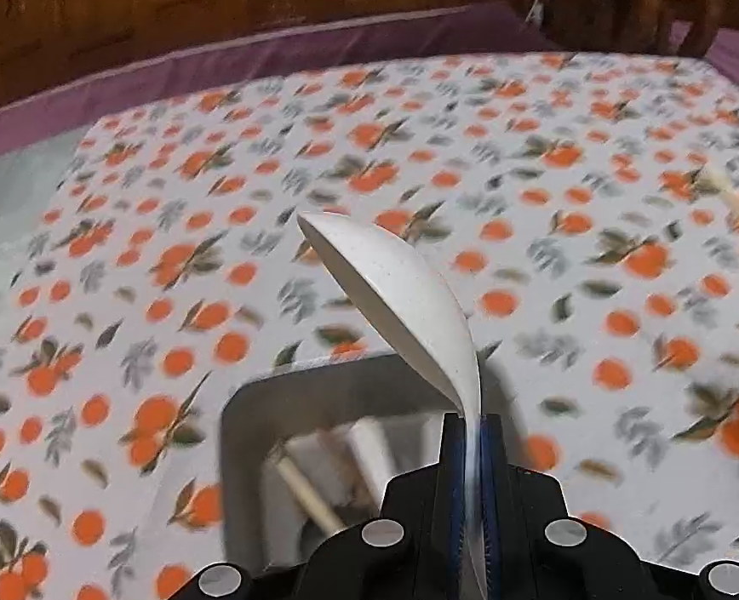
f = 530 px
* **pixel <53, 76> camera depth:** 1071 millimetres
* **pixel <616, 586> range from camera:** 61 millimetres
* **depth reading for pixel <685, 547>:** 193 millimetres
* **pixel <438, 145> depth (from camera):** 445 millimetres
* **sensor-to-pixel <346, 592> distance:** 68 millimetres
